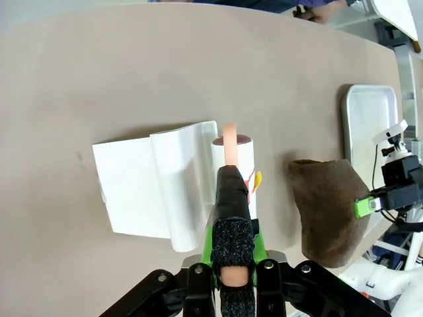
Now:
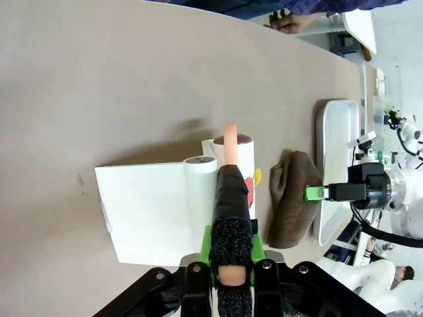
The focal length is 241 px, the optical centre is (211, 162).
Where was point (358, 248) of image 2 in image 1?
[409, 253]
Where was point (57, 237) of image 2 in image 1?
[60, 204]
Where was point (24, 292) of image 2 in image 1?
[29, 250]
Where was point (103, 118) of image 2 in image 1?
[98, 104]
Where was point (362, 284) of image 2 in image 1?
[402, 291]
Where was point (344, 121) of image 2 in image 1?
[380, 109]
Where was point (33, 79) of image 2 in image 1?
[41, 77]
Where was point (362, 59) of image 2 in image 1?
[411, 50]
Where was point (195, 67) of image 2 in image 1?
[186, 55]
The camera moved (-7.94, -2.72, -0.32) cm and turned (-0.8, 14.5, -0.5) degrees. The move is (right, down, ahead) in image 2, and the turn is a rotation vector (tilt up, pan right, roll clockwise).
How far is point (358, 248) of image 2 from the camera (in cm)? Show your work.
Match in image 1: (409, 253)
Lens distortion: too large to triangulate
Depth ≈ 187.1 cm
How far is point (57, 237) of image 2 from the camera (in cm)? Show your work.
Match in image 1: (60, 204)
Lens distortion: too large to triangulate
Depth ≈ 18.3 cm
